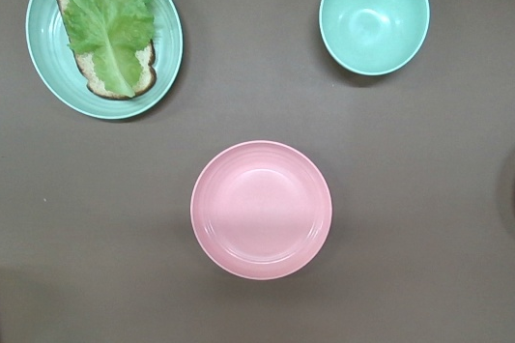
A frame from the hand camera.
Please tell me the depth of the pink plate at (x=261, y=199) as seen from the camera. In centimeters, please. It's 54.3 centimeters away.
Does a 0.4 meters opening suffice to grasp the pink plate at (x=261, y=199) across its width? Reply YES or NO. YES
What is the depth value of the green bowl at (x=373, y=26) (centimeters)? The depth is 49.4 centimeters.
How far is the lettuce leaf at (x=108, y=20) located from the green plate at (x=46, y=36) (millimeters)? Around 96 millimeters.
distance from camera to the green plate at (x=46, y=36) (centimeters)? 49.2 centimeters, roughly.
